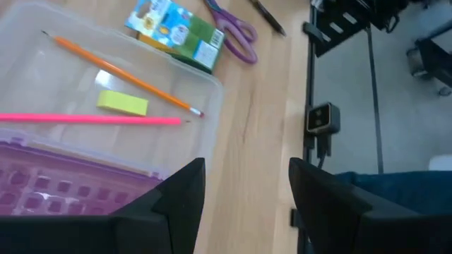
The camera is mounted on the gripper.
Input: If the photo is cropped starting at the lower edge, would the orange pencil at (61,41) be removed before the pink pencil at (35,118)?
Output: no
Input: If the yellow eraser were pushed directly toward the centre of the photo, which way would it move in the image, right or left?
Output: right
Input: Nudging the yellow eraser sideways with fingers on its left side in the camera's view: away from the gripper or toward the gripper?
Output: toward the gripper
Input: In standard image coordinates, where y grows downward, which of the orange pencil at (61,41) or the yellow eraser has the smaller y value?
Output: the orange pencil
